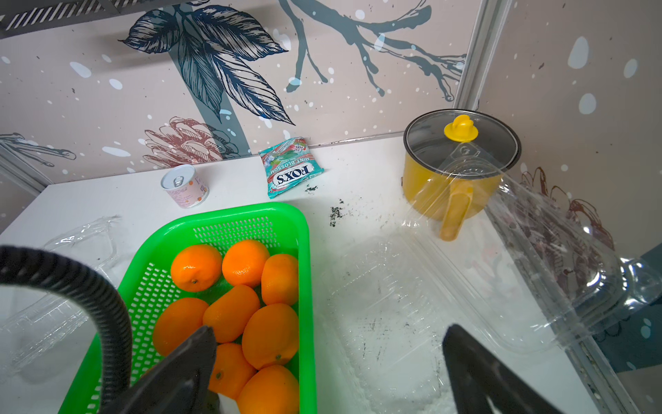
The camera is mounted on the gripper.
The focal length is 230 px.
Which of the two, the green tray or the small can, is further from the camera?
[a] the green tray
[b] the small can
[b]
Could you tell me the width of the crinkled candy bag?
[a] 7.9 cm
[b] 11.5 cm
[b]
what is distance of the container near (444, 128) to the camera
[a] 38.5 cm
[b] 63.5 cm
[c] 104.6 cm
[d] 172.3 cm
[a]
